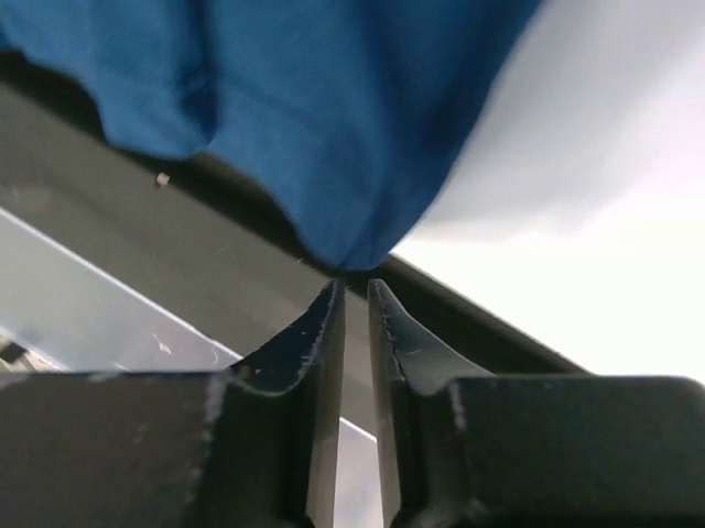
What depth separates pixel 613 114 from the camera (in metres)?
0.110

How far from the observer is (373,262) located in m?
0.170

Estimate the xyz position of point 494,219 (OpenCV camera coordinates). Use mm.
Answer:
(49, -18, 145)

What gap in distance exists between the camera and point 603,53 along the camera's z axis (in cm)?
10.3

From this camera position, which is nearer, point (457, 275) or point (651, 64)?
point (651, 64)

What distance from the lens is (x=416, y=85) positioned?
125mm

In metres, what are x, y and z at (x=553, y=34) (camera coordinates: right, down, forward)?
(0.051, -0.060, 0.104)

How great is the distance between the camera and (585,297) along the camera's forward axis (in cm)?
14.8

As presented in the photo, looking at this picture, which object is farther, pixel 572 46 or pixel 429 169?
pixel 429 169

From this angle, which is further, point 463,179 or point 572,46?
point 463,179

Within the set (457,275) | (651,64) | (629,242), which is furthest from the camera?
(457,275)

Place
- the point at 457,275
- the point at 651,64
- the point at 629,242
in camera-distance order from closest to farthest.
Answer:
1. the point at 651,64
2. the point at 629,242
3. the point at 457,275

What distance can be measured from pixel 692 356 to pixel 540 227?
7.2cm

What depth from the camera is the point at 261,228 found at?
0.190m

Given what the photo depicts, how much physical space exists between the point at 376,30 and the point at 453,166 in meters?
0.047

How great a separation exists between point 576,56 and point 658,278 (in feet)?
0.247

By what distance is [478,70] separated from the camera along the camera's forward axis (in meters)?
0.118

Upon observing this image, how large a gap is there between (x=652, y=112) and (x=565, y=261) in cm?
5.3

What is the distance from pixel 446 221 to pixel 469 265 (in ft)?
0.069

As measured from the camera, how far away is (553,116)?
11.6 cm

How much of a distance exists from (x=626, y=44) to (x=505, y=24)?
0.029 m

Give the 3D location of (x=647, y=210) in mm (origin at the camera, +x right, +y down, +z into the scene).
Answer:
(87, -18, 121)

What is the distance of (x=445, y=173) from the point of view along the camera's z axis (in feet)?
0.460
